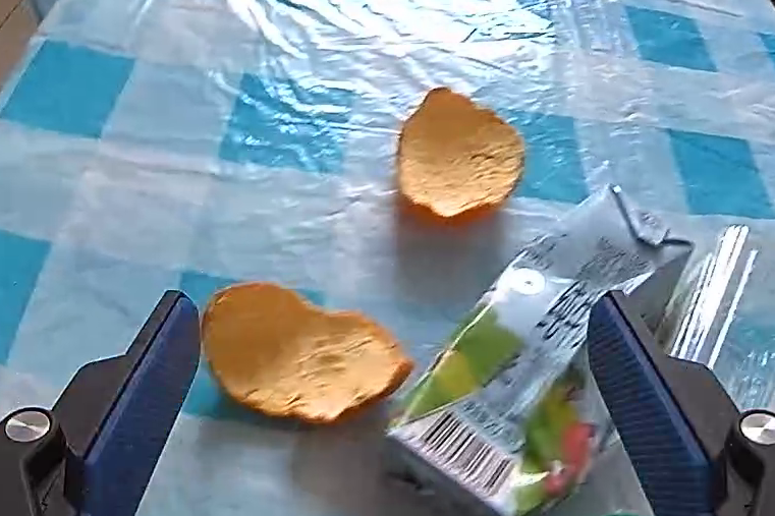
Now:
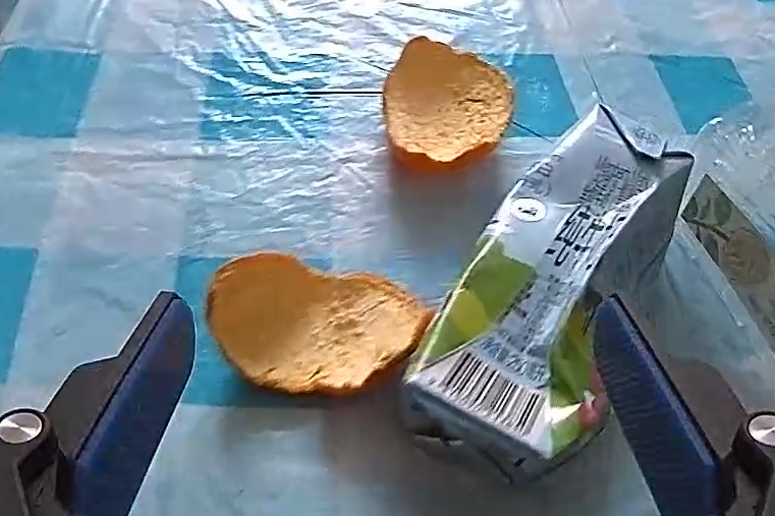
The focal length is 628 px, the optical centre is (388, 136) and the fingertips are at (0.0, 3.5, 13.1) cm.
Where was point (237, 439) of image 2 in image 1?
[211, 449]
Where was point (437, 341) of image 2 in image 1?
[422, 399]
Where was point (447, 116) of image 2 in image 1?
[458, 169]
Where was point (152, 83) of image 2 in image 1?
[180, 96]
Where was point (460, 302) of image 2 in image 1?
[449, 364]
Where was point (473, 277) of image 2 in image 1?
[464, 341]
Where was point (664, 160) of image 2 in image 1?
[663, 247]
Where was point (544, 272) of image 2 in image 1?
[532, 344]
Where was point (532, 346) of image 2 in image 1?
[510, 413]
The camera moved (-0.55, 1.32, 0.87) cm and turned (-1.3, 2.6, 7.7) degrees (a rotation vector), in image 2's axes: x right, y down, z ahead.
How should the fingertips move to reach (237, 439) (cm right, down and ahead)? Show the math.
Match in image 1: (211, 449)
Lens distortion: too large to triangulate
Depth by eye: about 17.0 cm
Right of the camera: about -4.6 cm
Down from the camera: about 9.2 cm
Offset = (right, down, depth) - fingertips = (-4.6, 9.2, 17.0) - (0.0, 3.5, 13.1) = (-4.6, 5.7, 3.9) cm
Between the fingers? no
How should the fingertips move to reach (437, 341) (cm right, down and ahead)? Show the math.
Match in image 1: (422, 399)
Lens distortion: too large to triangulate
Depth by eye: about 15.4 cm
Right of the camera: about 1.2 cm
Down from the camera: about 5.2 cm
Offset = (right, down, depth) - fingertips = (1.2, 5.2, 15.4) - (0.0, 3.5, 13.1) = (1.2, 1.7, 2.3) cm
Between the fingers? no
